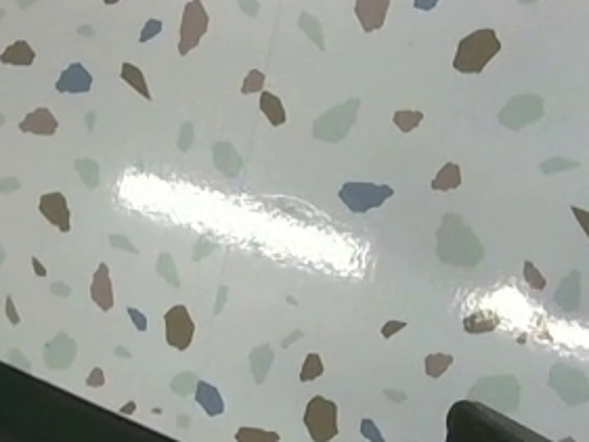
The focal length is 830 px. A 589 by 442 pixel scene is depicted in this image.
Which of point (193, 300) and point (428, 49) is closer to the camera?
point (428, 49)

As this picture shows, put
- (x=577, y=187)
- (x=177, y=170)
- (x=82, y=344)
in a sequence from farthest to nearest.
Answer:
(x=82, y=344) → (x=177, y=170) → (x=577, y=187)

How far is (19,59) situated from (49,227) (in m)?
0.073

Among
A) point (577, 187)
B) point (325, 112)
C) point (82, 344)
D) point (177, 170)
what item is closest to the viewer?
point (577, 187)

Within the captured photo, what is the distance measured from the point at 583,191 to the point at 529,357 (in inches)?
2.27

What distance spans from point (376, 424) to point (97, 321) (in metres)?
0.130

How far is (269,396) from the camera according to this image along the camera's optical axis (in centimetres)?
32.6

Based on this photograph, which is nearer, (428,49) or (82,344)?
(428,49)

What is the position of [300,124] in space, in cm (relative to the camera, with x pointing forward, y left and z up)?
(31.0, -0.2, 3.5)

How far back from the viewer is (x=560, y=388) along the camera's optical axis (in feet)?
0.927

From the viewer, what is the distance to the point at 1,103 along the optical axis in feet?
1.193

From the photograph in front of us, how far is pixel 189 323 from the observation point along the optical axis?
1.105ft

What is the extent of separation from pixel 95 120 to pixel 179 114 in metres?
0.041

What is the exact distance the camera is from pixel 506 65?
0.923 ft

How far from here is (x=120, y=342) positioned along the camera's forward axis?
0.351m

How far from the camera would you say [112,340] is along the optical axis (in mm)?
353

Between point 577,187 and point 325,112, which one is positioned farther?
point 325,112

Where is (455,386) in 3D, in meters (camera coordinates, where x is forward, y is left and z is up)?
(0.296, -0.057, -0.059)

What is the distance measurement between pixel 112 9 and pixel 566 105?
17.7 centimetres

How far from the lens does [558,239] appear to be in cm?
27.9

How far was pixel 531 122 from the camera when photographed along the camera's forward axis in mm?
280

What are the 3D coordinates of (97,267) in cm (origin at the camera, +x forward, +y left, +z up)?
(35.2, 8.6, -2.0)
